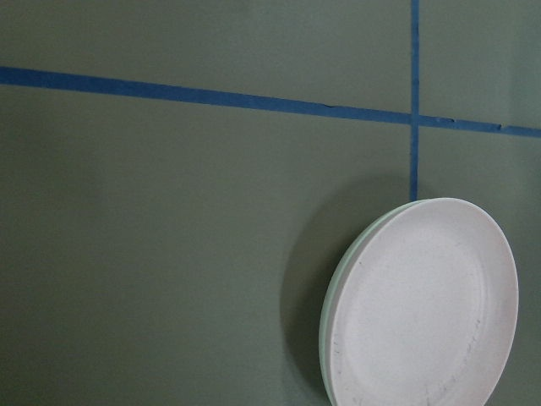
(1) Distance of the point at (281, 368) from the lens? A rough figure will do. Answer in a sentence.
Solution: It's roughly 0.32 m from the lens.
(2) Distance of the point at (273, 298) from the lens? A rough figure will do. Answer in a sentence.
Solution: It's roughly 0.31 m from the lens.
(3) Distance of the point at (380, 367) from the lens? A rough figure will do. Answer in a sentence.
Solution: It's roughly 0.34 m from the lens.
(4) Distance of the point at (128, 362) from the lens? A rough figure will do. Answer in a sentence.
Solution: It's roughly 0.27 m from the lens.
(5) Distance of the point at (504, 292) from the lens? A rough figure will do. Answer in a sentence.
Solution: It's roughly 0.39 m from the lens.
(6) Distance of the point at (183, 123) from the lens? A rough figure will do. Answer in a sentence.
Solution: It's roughly 0.27 m from the lens.
